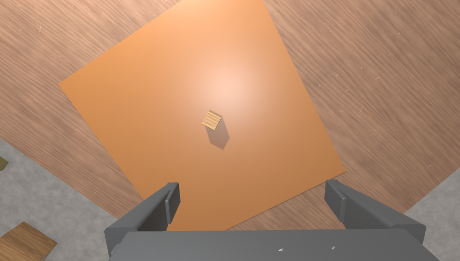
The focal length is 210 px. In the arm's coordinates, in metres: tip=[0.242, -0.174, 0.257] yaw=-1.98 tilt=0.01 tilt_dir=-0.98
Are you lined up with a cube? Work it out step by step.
Cube: pixel (212, 119)
Spot straight below the gripper: (240, 121)
Error right in the image: about -0.052 m
Error up in the image: about 0.008 m
Image right, in the arm's axes = (cos(yaw), sin(yaw)) = (cos(-1.98), sin(-1.98)) = (-0.398, -0.917)
Image up, in the arm's axes = (-sin(yaw), cos(yaw)) = (0.917, -0.398)
Move = error right * image right + error up * image up = -0.052 * (-0.398, -0.917) + 0.008 * (0.917, -0.398) = (0.028, 0.044) m
Goal = tip + move = (0.242, -0.174) + (0.028, 0.044) = (0.270, -0.130) m
Distance to move = sqrt(0.028^2 + 0.044^2) = 0.052 m
Lined up (within 0.02 m)? 0.052 >= 0.02, so no
